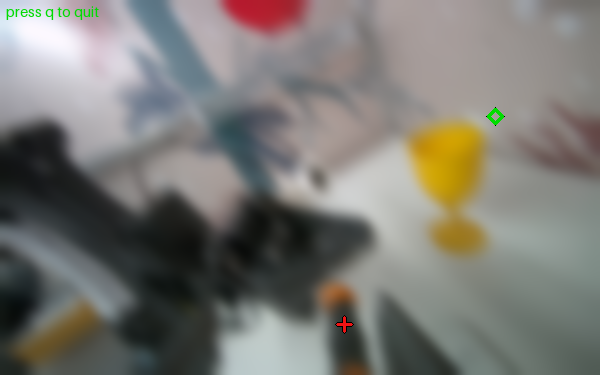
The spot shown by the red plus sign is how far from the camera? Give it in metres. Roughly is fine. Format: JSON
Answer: {"answer_m": 0.10}
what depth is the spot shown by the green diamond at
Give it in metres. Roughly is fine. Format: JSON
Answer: {"answer_m": 0.45}
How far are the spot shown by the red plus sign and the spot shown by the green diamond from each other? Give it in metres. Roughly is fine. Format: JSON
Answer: {"answer_m": 0.56}
